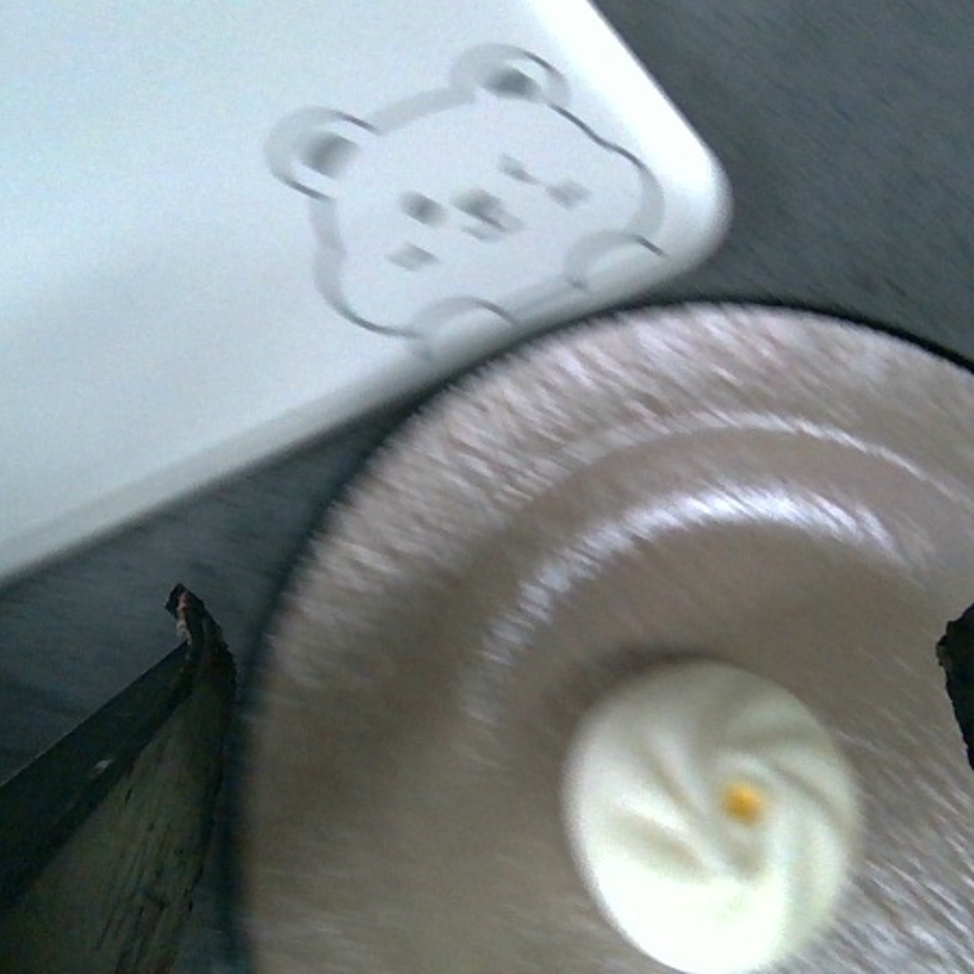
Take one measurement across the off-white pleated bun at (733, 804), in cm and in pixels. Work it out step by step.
Physical size ≈ 6.1 cm
Opposite edges: (591, 891), (832, 744)
Size in the image = √((832 − 591)² + (891 − 744)²) = 282 px
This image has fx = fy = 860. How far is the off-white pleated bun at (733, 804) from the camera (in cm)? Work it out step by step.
Depth = focal length × physical size / size in the image = 860 × 6.1 / 282 = 18.6 cm
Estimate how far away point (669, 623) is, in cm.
20.3
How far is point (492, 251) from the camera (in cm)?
25.8
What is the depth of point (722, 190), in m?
0.27
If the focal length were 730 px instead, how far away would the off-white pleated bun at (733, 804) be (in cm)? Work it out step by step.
Depth = focal length × physical size / size in the image = 730 × 6.1 / 282 = 15.8 cm
